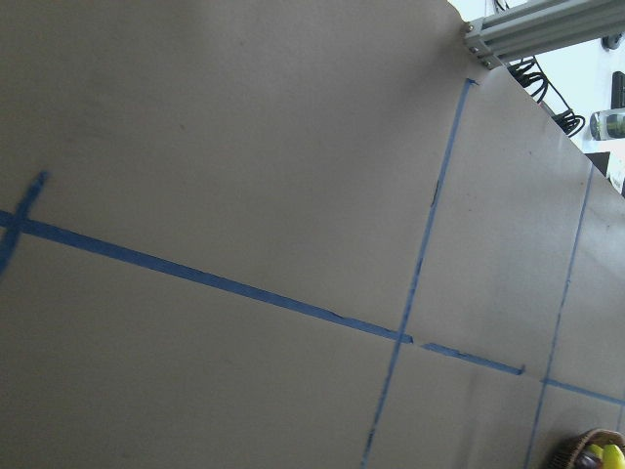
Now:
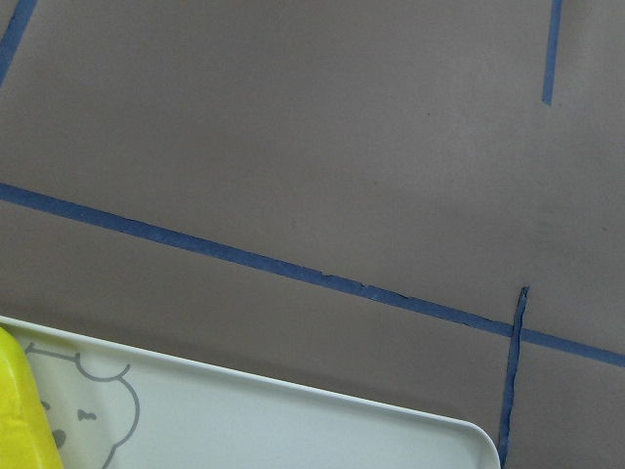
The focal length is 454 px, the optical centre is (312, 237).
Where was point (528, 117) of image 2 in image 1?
out of view
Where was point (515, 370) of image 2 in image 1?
[4, 267]
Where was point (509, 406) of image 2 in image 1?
out of view
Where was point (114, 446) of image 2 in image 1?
out of view
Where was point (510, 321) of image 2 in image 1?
[9, 209]
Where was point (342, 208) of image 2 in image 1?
out of view
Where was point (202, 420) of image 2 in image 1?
out of view
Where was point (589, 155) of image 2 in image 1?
[181, 41]
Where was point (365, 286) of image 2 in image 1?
out of view
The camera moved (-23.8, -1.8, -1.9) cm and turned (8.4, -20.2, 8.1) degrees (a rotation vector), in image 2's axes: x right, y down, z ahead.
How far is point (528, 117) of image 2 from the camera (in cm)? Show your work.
Match in image 1: out of view, so can't triangulate
Depth ≈ 39.7 cm
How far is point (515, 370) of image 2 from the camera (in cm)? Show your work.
Match in image 1: (4, 267)
Lens distortion: small
With the camera's turn undone = (4, 267) rotated by (-8.4, 20.2, -8.1) degrees = (205, 354)
Disparity in x = 205 − 515 = -310 px
Pixels from centre = 205 − 312 = -107 px
Depth = (focal length × move right − pixels from centre × move ahead) / disparity = (454 × (-23.8) − (-107) × (-1.9)) / (-310) = (-10805.2 − 203.3) / (-310) = -11008.5 / (-310) = 35.5 cm
